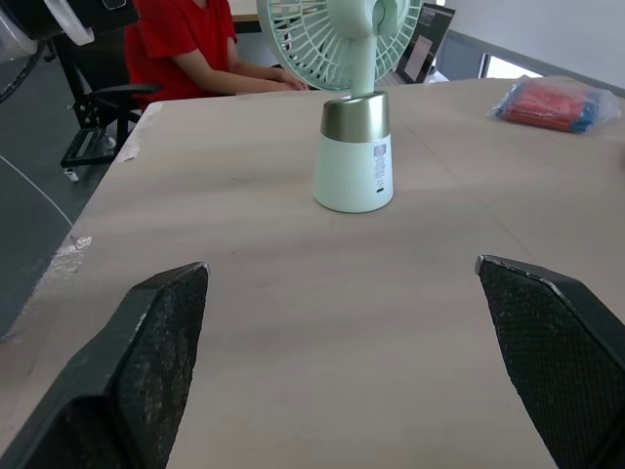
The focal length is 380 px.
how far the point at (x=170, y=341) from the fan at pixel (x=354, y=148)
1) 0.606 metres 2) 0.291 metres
2
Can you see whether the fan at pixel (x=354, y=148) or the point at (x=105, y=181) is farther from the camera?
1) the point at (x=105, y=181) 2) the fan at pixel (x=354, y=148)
1
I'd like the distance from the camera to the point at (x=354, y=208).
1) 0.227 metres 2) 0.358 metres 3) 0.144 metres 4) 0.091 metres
2
